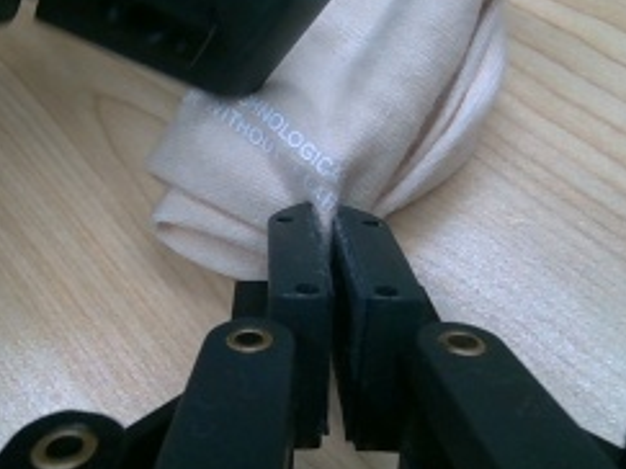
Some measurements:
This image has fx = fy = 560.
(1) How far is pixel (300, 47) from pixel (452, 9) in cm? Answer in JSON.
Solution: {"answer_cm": 2.7}
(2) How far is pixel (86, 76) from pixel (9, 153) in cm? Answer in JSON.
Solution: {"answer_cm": 2.9}
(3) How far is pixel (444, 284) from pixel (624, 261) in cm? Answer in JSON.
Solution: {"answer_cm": 3.5}
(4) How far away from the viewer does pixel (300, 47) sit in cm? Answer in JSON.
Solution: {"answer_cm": 10.1}
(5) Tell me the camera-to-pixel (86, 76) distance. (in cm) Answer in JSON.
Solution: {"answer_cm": 14.7}
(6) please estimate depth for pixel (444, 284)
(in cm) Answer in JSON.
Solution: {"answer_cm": 11.2}
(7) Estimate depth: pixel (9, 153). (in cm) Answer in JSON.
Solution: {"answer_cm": 13.7}
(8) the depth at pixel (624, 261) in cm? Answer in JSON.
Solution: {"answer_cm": 11.1}
